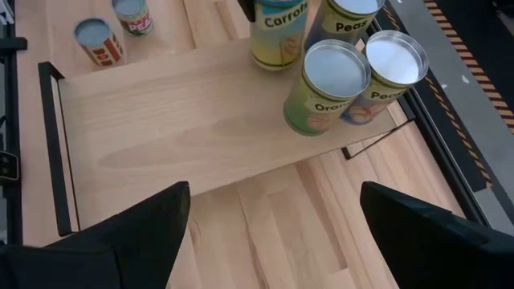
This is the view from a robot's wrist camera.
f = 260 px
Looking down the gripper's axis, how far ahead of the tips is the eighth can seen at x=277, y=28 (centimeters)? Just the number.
21.5
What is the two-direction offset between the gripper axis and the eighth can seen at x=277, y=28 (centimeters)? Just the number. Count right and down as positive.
1.2, -7.6
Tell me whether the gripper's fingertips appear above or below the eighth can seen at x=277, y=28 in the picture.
below
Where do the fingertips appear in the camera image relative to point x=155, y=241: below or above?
above
